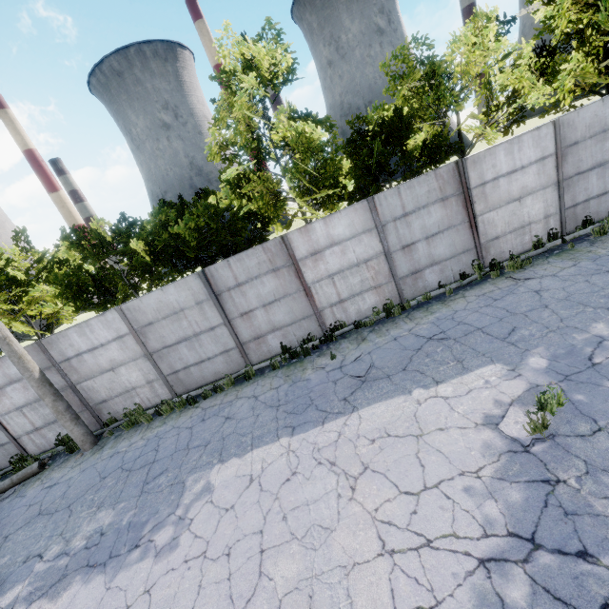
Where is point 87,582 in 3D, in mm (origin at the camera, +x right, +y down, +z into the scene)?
(-3872, 4956, 5422)

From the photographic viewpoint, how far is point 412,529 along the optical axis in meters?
4.16

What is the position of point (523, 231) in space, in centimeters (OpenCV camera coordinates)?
(729, -242, 1012)

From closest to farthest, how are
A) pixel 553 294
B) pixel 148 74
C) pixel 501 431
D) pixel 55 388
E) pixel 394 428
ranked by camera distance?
pixel 501 431, pixel 394 428, pixel 553 294, pixel 55 388, pixel 148 74

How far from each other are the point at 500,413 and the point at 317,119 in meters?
10.4

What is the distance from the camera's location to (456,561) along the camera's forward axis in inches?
144

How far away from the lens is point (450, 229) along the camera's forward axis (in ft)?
32.6

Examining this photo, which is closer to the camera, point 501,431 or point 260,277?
point 501,431

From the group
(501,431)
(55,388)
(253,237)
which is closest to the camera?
(501,431)

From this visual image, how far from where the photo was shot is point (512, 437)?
4734 mm

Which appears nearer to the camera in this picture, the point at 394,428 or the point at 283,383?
the point at 394,428

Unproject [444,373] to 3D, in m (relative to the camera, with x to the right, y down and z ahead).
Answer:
(3.07, 1.51, 6.65)

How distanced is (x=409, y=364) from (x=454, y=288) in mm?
4113

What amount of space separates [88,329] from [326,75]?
276 ft

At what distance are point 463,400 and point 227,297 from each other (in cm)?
733

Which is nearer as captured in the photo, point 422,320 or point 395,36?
point 422,320

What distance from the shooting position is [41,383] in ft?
30.1

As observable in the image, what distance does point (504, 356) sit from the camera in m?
6.41

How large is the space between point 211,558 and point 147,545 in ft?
5.34

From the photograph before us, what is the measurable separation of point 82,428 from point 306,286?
8.58 meters

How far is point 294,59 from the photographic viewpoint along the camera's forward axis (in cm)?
1030

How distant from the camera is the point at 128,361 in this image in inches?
406

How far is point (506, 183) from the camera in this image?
31.1 ft
